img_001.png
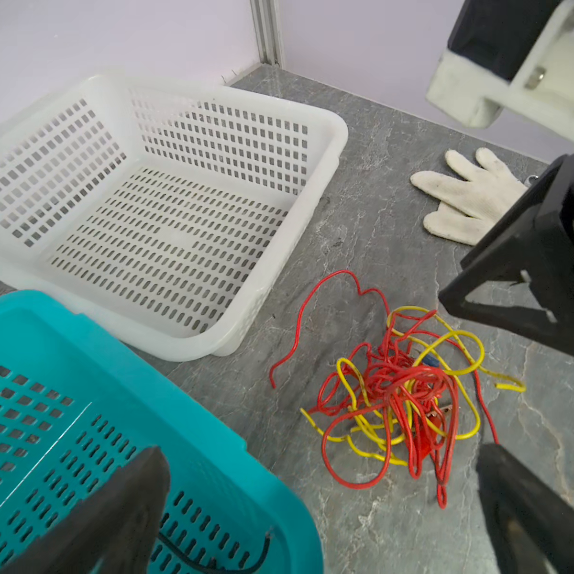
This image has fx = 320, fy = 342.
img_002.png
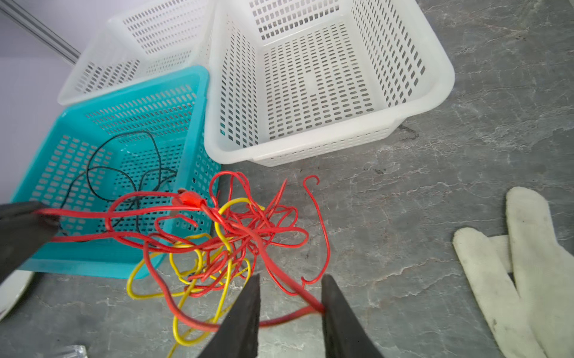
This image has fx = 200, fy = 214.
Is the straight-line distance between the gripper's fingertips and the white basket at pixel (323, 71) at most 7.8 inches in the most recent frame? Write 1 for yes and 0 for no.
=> 0
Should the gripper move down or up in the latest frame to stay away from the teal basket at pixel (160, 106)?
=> down
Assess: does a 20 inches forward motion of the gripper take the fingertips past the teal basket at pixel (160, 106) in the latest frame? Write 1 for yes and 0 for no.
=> 1
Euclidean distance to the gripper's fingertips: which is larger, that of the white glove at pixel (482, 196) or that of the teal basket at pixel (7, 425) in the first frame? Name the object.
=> the white glove
